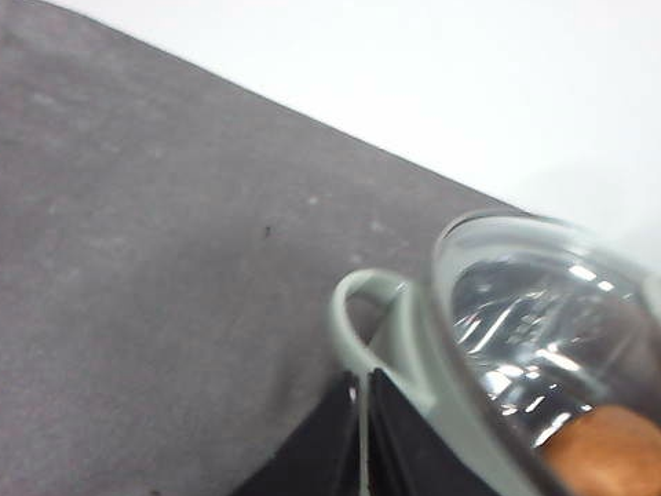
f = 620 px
Say the depth of point column 444, row 153. Tell me briefly.
Answer:
Roughly 776 millimetres.
how much deeper in the frame is point column 614, row 117 than point column 201, row 279
Tell me briefly.
Answer:
It's 304 millimetres farther away.
Tell me how far into the scene point column 40, row 342 sits, measured from the camera. Tell me briefly.
Answer:
It's 343 millimetres away.
Find the distance between point column 459, row 285 and the camera. Tell me briefly.
Answer:
304 millimetres or so.
Depth of point column 313, row 478 from the viewer? Tell me briefly.
Answer:
Estimated at 87 millimetres.
Checking: how far is point column 40, row 342 from point column 271, row 159? Tell me briefly.
Answer:
I get 335 millimetres.
Looking at this photo, what's the depth of point column 271, row 159? Tell me briefly.
Answer:
Point column 271, row 159 sits about 633 millimetres away.
